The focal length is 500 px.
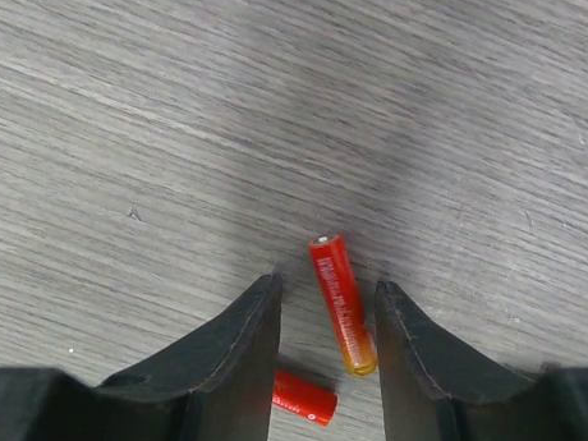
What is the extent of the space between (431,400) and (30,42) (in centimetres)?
13.6

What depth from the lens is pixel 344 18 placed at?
131 millimetres

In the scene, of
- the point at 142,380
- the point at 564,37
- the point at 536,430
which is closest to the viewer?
the point at 536,430

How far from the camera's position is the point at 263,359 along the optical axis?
120mm

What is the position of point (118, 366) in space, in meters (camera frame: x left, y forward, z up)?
(0.056, 0.164, -0.047)

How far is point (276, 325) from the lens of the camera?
0.479ft

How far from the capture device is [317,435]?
16.4 centimetres

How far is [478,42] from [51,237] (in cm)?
13.3

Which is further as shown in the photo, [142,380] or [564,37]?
[564,37]

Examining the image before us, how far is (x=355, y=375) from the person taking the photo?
0.16 meters

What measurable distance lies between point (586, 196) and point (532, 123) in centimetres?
2.7

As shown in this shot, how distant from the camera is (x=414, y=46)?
5.14 inches

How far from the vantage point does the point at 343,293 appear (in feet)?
0.47

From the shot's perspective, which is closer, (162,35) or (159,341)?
(162,35)

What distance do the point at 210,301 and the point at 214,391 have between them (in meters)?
0.09

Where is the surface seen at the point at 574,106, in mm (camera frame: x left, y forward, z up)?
(-76, 130, 31)

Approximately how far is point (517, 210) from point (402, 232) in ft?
0.11

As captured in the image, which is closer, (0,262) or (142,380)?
(142,380)

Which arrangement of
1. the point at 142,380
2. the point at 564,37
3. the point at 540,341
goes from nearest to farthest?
the point at 142,380, the point at 564,37, the point at 540,341

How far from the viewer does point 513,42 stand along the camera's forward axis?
12.8 centimetres

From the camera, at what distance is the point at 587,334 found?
0.481 feet

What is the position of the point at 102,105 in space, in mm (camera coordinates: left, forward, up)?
(52, 142, 32)

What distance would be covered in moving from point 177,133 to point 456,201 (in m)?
0.08
